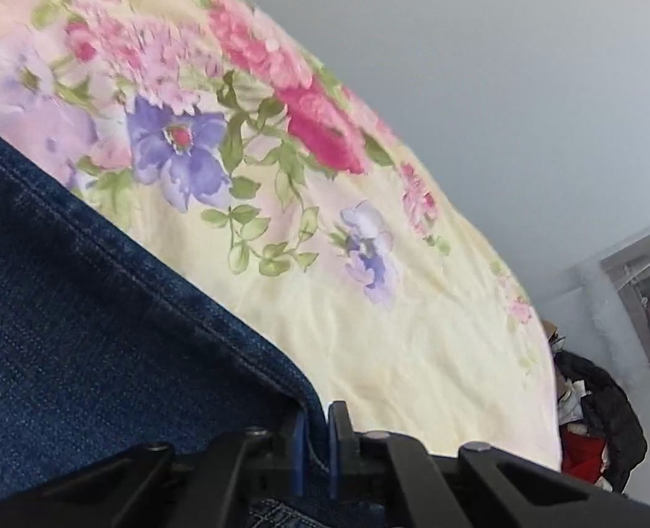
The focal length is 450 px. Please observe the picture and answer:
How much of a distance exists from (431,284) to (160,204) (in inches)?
11.19

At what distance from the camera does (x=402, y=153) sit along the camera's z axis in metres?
0.587

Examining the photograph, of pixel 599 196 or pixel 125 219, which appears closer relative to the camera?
pixel 125 219

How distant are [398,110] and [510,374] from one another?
1295mm

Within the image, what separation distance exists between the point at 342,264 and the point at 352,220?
54 mm

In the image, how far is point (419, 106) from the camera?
1569mm

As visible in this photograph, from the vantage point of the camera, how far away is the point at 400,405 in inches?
14.34

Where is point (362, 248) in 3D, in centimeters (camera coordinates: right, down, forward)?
(3.4, -1.5, 41.7)

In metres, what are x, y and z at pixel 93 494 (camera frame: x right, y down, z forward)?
(-0.043, 0.042, 0.069)

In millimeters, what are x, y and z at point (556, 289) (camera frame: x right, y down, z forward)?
(1025, 98, 1866)

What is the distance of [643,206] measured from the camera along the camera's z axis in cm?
150.7

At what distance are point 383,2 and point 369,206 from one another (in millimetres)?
1259

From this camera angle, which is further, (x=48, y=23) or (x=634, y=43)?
(x=634, y=43)

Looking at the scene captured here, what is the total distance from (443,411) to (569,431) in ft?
5.614

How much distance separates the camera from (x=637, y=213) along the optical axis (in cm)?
153.6

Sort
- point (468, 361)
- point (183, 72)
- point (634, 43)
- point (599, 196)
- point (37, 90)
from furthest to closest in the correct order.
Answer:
point (599, 196), point (634, 43), point (468, 361), point (183, 72), point (37, 90)

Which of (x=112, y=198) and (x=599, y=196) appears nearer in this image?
(x=112, y=198)

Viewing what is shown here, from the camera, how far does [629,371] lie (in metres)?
1.953

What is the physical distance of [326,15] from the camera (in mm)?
1457

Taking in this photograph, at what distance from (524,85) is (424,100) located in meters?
0.363

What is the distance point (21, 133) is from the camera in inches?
9.78

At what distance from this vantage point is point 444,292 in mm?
480

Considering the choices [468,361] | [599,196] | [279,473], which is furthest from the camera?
[599,196]
